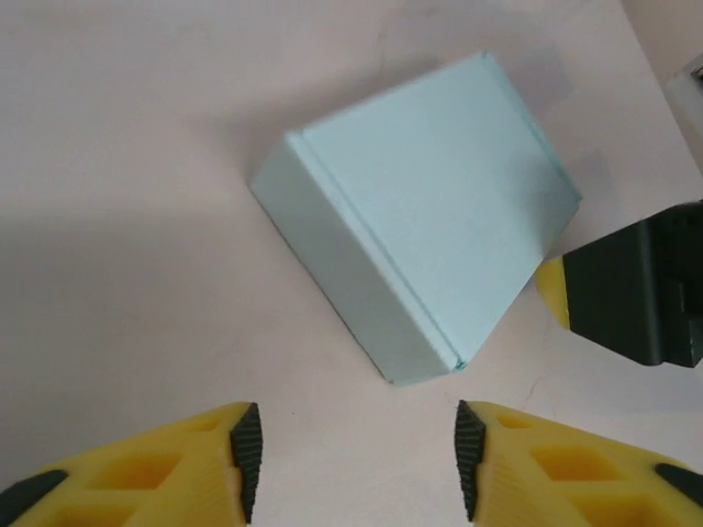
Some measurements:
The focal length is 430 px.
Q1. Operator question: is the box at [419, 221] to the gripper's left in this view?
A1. no

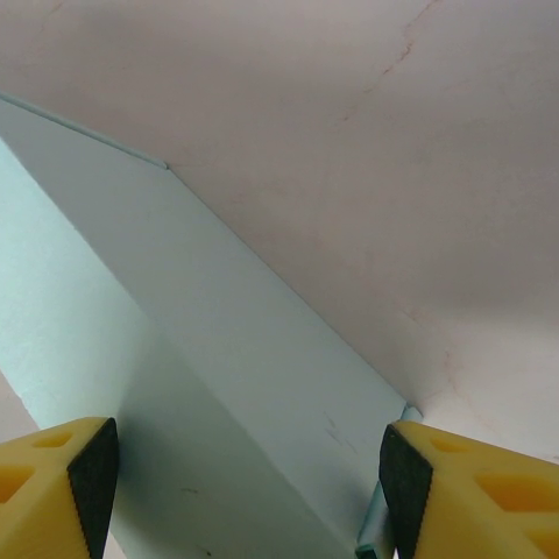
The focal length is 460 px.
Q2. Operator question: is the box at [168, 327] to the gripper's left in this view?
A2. yes

